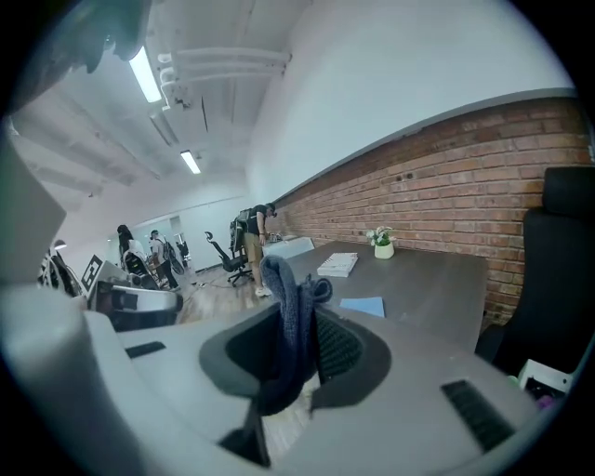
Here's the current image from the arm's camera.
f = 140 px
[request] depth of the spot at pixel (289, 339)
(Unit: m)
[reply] Somewhere near 0.08 metres.
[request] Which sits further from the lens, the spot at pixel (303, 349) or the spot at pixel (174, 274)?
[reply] It would be the spot at pixel (174, 274).
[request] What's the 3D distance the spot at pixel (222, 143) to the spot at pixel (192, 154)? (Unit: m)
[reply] roughly 0.73 metres
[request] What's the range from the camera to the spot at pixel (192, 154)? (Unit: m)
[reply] It's 2.48 metres away.
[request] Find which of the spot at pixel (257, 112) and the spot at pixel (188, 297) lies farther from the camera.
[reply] The spot at pixel (188, 297) is further.
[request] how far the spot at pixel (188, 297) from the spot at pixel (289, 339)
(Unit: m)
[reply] Approximately 3.54 metres.
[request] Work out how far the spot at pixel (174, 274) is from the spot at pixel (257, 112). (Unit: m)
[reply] They're about 4.48 metres apart.
